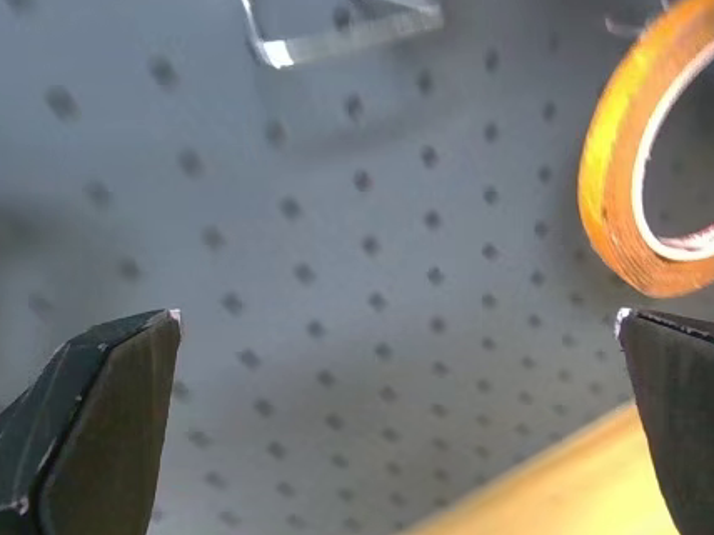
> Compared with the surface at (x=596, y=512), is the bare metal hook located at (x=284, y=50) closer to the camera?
Yep
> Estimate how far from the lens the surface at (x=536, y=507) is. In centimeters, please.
Approximately 32.3 cm
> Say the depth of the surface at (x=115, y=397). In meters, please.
Approximately 0.078 m
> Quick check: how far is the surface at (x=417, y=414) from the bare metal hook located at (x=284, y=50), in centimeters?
Approximately 16.3 cm
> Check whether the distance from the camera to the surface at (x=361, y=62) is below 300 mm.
Yep
